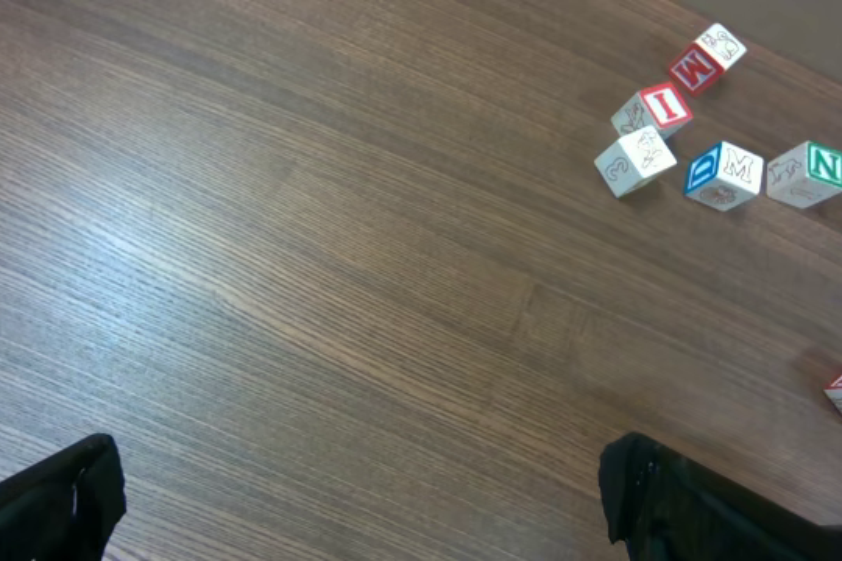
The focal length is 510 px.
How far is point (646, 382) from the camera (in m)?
0.303
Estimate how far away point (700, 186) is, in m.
0.336
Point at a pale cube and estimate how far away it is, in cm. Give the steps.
Pixel: (635, 161)
Opposite edges: (620, 139), (647, 181)
Size in pixels = √((647 - 620)² + (181 - 139)²) = 50 px
Physical size ≈ 3.1 cm
Distance = focal length × physical size / size in pixels = 510 × 3.1 / 50 = 31.6 cm
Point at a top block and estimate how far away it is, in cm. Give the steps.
Pixel: (718, 49)
Opposite edges: (691, 44), (721, 74)
Size in pixels = √((721 - 691)² + (74 - 44)²) = 42 px
Physical size ≈ 3.0 cm
Distance = focal length × physical size / size in pixels = 510 × 3.0 / 42 = 36.4 cm
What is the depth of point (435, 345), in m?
0.290
